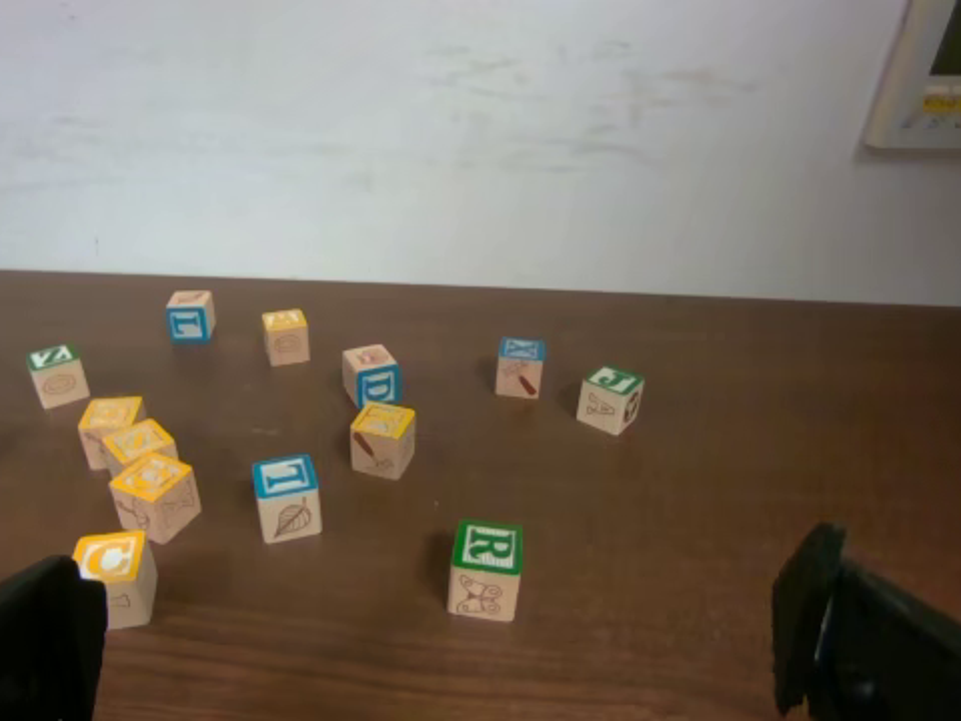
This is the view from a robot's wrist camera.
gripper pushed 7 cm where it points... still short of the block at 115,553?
Yes
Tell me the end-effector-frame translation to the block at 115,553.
It's 5.1 in left, 5.0 in down and 6.0 in forward.
